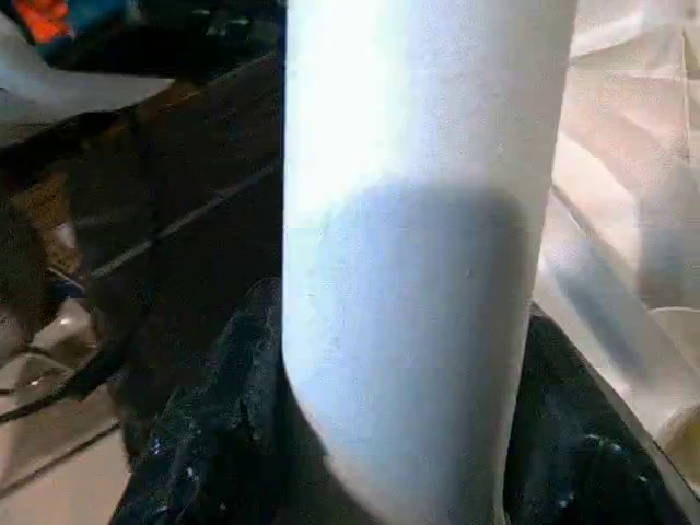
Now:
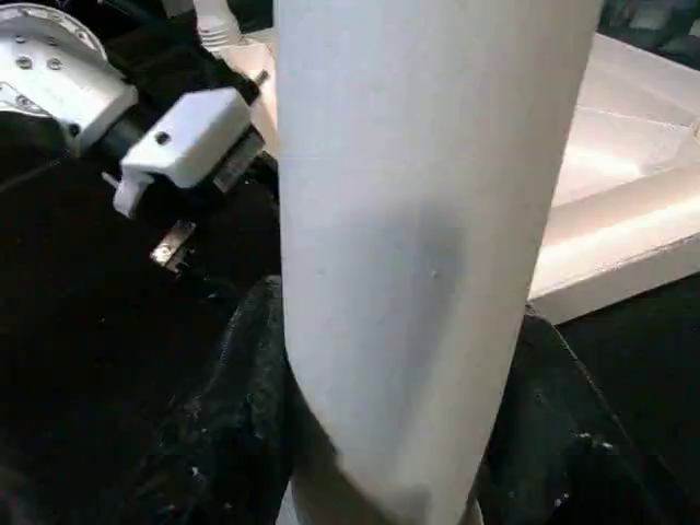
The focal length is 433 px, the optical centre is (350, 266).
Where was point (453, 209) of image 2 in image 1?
moved
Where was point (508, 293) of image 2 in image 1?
moved
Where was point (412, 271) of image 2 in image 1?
moved
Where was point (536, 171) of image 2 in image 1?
moved
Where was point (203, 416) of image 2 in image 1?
on the gripper
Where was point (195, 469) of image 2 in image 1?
on the gripper
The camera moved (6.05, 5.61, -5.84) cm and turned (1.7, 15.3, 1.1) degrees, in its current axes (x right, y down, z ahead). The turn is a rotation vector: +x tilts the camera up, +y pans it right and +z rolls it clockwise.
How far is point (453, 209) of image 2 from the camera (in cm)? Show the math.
In image 1: it moved, so can't triangulate
Depth ≈ 5.3 cm
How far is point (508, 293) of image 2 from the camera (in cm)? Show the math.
In image 1: it moved, so can't triangulate
Depth ≈ 6.3 cm
